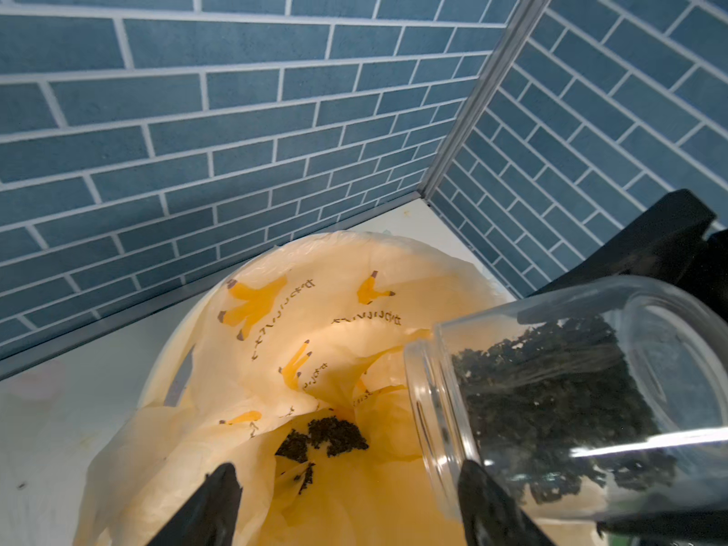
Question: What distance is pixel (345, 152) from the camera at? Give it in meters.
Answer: 0.544 m

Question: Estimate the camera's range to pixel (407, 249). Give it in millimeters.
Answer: 251 mm

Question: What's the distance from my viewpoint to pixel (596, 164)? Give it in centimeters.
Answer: 60.7 cm

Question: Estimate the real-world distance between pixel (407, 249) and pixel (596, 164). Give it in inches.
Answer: 22.0 in

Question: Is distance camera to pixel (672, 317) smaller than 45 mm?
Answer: no

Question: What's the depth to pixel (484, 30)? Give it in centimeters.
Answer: 56.8 cm

